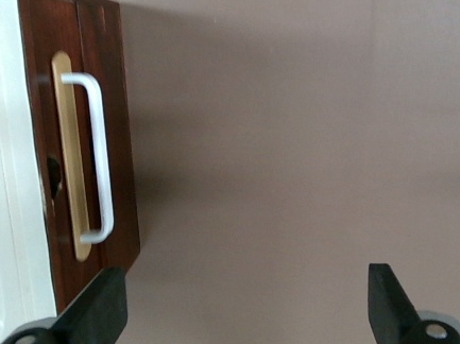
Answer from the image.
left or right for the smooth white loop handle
left

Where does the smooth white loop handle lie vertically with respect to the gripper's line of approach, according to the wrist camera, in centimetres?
5.4 up

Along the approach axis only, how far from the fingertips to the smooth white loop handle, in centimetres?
24.5

